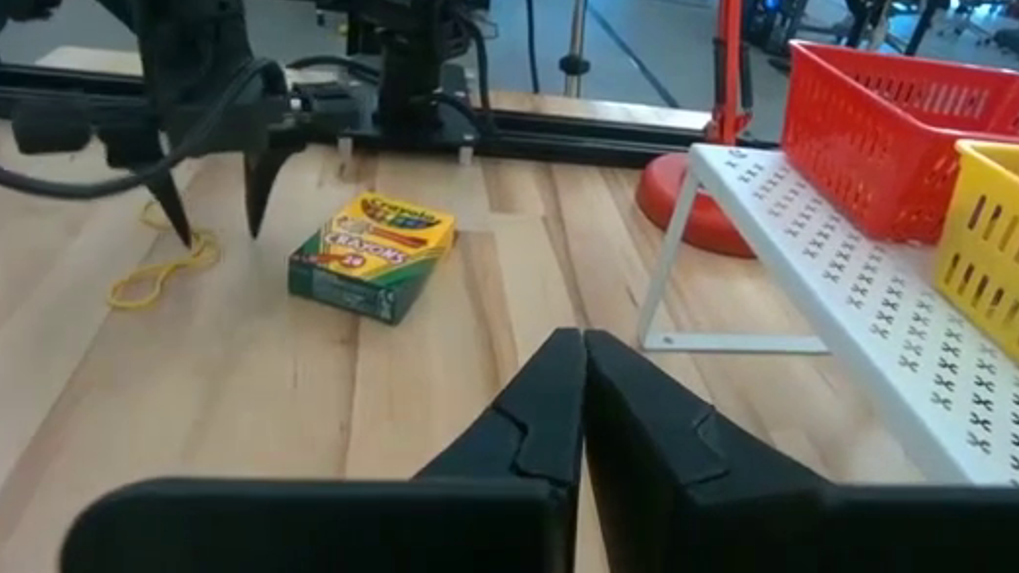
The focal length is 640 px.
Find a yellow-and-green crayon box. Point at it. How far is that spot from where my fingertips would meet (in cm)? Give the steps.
Where the fingertips would meet: at (592, 353), depth ≈ 10.9 cm
Yellow-and-green crayon box: at (364, 263), depth ≈ 38.8 cm
Ahead = object depth - fingertip depth = 38.8 - 10.9 = 27.9 cm
Right of the fingertips ≈ -11.2 cm
Down from the fingertips ≈ -0.8 cm
Straight-line distance = sqrt(ahead^2 + right^2 + down^2) = sqrt(27.9^2 + (-11.2)^2 + (-0.8)^2) = 30.1 cm
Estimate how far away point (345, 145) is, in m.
0.550
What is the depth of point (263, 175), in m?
0.396
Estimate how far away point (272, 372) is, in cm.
33.9
